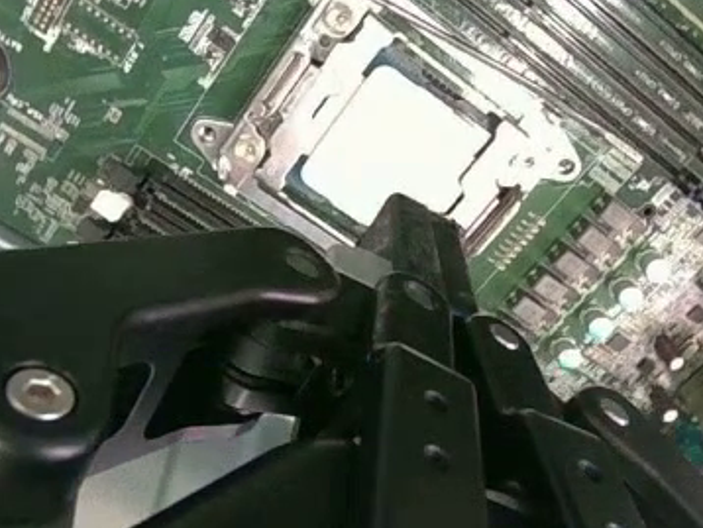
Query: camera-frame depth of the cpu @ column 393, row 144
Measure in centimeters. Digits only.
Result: 23.2
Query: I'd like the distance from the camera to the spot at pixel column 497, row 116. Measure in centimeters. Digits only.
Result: 23.3
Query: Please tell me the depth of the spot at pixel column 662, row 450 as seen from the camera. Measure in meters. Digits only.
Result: 0.112
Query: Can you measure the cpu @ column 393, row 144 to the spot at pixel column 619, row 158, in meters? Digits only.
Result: 0.072
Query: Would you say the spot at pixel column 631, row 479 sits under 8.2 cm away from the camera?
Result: No
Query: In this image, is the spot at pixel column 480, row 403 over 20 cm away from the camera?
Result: No
